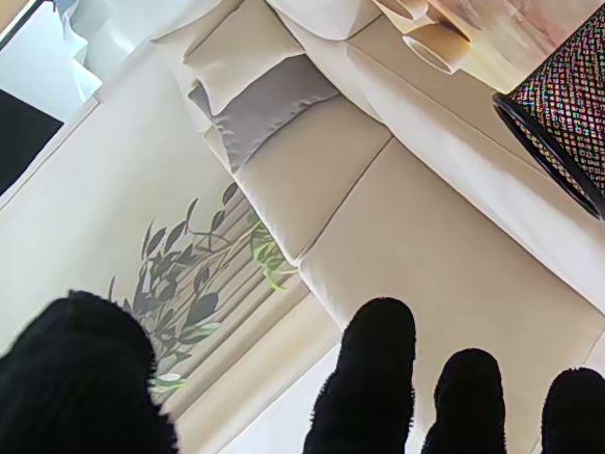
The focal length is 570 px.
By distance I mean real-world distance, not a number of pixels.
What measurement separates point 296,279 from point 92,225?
1.490 feet

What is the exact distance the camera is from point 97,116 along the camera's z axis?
1.22m

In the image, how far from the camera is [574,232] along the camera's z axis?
54.9cm

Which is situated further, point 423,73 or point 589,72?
point 423,73

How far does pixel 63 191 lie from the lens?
1.15 m

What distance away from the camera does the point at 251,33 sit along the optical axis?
1.05 metres

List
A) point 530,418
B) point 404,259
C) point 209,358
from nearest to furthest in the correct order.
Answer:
point 530,418, point 404,259, point 209,358

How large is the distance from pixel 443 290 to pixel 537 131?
0.38 m

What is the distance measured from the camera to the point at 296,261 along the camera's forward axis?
0.76 metres

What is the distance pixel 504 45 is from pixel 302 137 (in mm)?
341

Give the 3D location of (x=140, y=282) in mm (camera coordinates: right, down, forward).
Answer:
(-233, 84, 921)

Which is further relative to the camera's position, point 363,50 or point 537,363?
point 363,50

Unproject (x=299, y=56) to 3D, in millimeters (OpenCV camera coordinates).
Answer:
(1, -274, 952)

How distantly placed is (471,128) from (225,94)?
46.6 cm

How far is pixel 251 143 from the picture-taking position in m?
0.91

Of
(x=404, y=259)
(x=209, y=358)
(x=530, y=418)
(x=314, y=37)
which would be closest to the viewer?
(x=530, y=418)

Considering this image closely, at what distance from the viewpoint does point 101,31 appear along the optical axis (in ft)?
9.26

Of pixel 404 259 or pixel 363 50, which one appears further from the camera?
pixel 363 50

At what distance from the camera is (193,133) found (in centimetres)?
102.7

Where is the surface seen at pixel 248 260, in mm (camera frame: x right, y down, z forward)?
(-69, 47, 819)

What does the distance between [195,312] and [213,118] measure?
1.087ft

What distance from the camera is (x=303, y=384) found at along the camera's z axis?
674 millimetres

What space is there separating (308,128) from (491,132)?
293 millimetres
